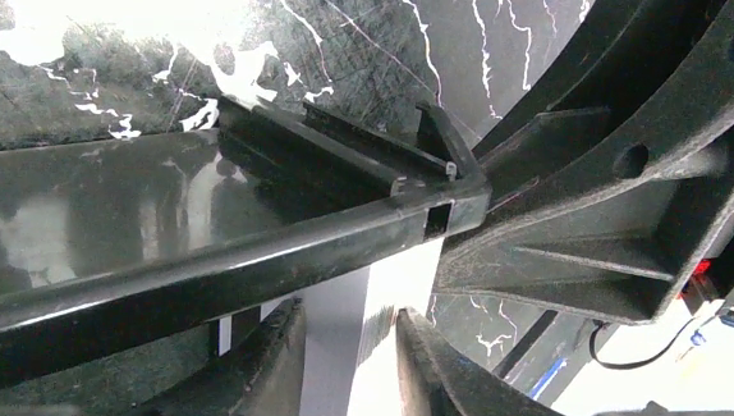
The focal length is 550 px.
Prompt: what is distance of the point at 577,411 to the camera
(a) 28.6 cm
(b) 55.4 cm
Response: (b)

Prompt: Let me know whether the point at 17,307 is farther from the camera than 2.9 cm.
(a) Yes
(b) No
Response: (a)

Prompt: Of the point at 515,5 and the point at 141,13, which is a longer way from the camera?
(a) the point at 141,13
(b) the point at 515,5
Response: (b)

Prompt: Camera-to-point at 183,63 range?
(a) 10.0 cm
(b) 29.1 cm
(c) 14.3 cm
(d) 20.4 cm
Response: (c)

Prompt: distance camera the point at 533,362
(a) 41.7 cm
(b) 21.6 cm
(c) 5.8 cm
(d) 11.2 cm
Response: (a)

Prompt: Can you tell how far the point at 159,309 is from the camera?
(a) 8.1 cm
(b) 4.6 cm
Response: (a)

